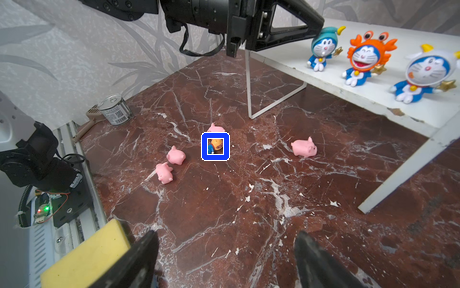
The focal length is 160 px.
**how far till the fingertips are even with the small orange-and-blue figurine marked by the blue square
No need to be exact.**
Around 267 mm.

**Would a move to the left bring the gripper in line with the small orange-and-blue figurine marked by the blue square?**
Yes.

